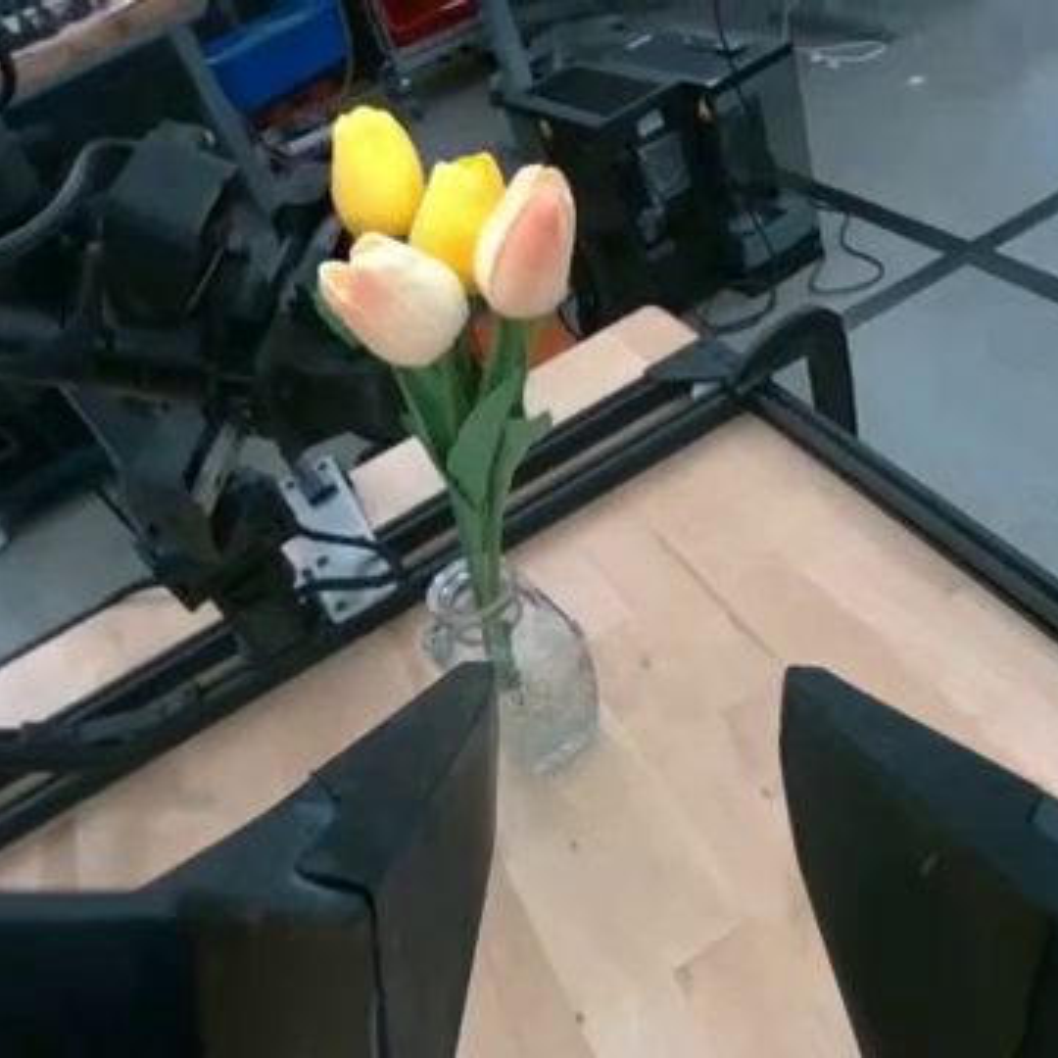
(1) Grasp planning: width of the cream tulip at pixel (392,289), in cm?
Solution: About 4.0 cm across.
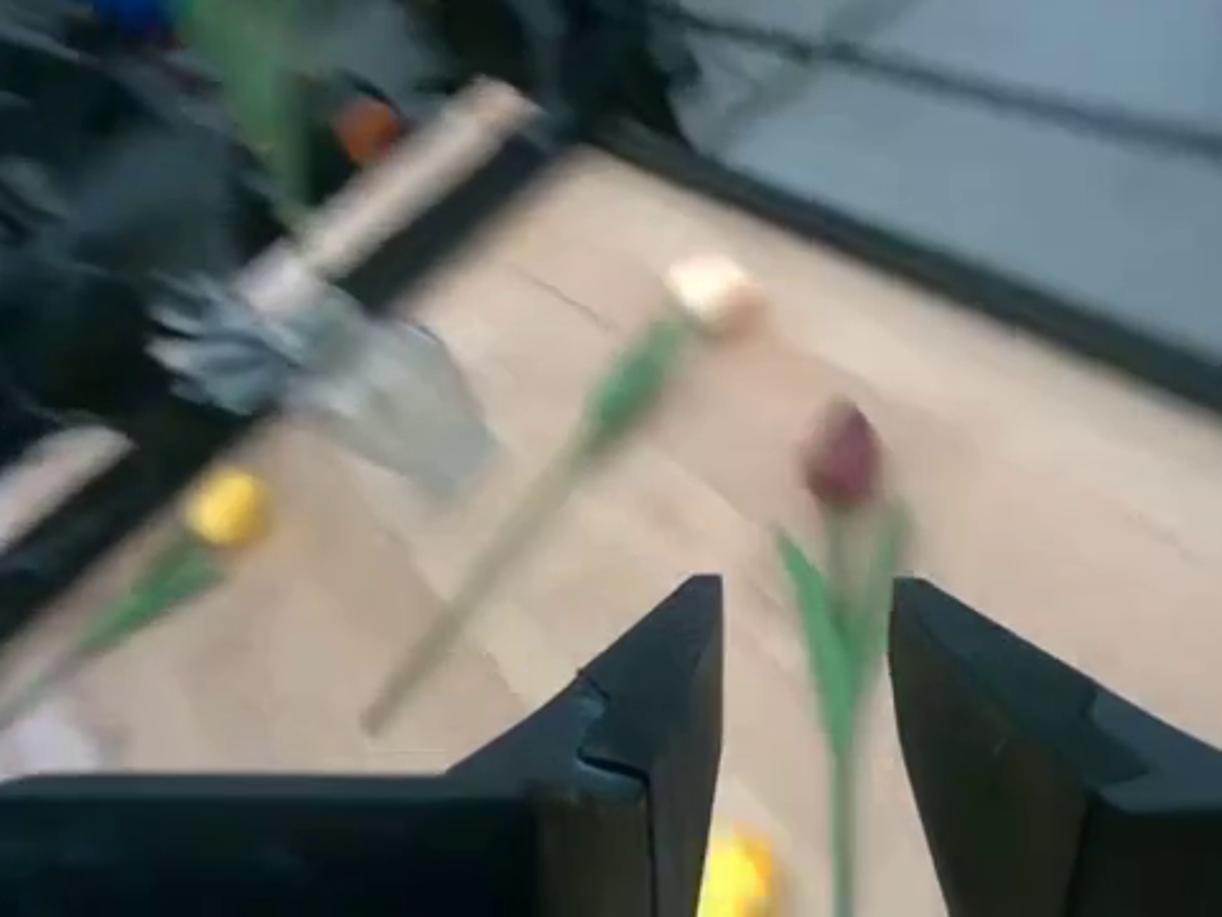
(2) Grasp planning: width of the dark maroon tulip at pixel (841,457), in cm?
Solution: About 3.6 cm across.
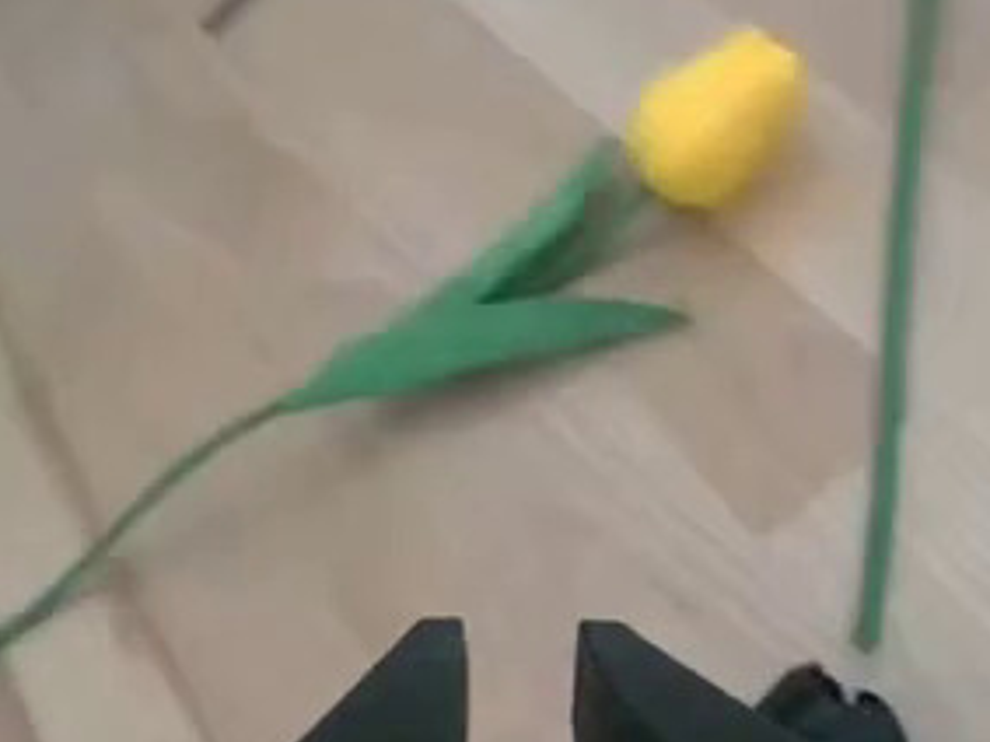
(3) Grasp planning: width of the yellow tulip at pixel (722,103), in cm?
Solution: About 3.1 cm across.
